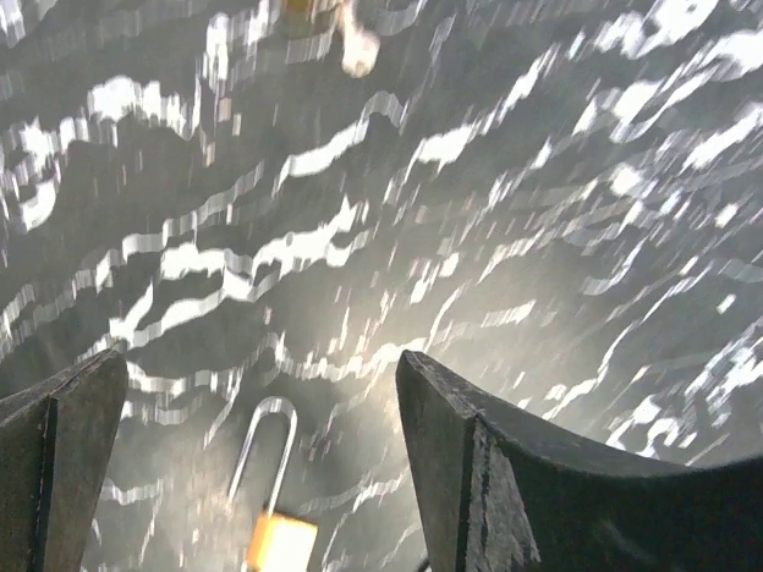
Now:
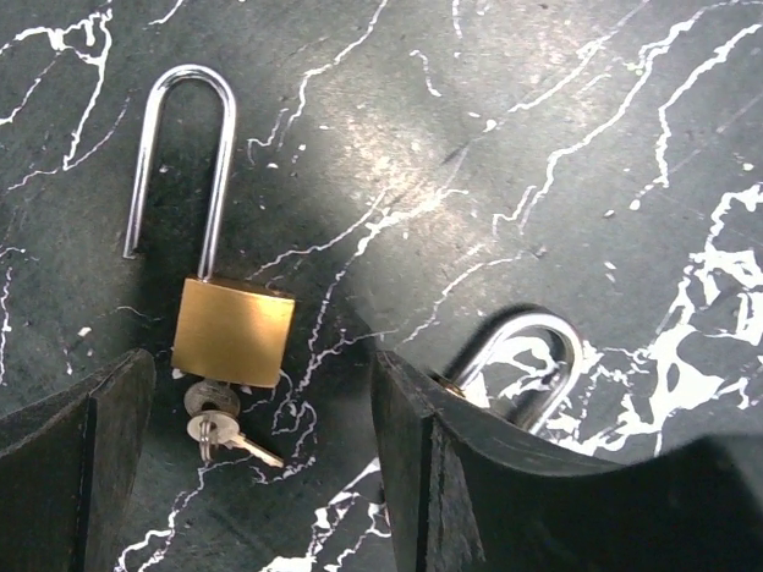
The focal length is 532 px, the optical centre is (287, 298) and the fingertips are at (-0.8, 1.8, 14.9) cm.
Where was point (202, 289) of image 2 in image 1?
[268, 518]
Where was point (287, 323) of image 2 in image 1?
[313, 541]
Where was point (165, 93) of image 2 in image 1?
[260, 418]
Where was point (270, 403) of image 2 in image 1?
out of view
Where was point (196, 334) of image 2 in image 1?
[261, 545]
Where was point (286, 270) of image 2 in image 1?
[315, 508]
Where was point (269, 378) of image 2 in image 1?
out of view
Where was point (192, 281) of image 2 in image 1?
[262, 516]
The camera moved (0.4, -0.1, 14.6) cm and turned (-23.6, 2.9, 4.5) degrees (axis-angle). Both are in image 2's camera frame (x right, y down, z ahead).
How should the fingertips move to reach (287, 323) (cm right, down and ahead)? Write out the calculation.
In image 1: (313, 541)
Lens distortion: small, but the point shifts too little to triangulate reliably
Depth ≈ 14.2 cm
Right of the camera = (x - centre x) * depth / focal length = (287 - 287) * 14.2 / 532 = 0.0 cm
Down from the camera = (y - centre y) * depth / focal length = (323 - 298) * 14.2 / 532 = 0.7 cm
From the fingertips = (right, down, depth) - fingertips = (0.0, 0.7, 14.2) - (-0.8, 1.8, 14.9) = (0.8, -1.1, -0.7) cm
Between the fingers? maybe
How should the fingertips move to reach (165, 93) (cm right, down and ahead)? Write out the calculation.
In image 1: (260, 418)
Lens distortion: small
Corrected for the turn = (260, 418) rotated by (23.6, -2.9, -4.5) degrees = (234, 199)
Parallax in y = 199 - 93 = 106 px
Pixels from centre = 199 - 298 = -99 px
Depth = (focal length * move down - pixels from centre * move ahead) / parallax = (532 * (-0.1) - (-99) * 14.6) / 106 = (-53.2 - (-1445.4)) / 106 = 1392.2 / 106 = 13.1 cm
Right of the camera = (x - centre x) * depth / focal length = (165 - 287) * 13.1 / 532 = -3.0 cm
Down from the camera = (y - centre y) * depth / focal length = (93 - 298) * 13.1 / 532 = -5.0 cm
From the fingertips = (right, down, depth) - fingertips = (-3.0, -5.0, 13.1) - (-0.8, 1.8, 14.9) = (-2.2, -6.8, -1.8) cm
Between the fingers? no
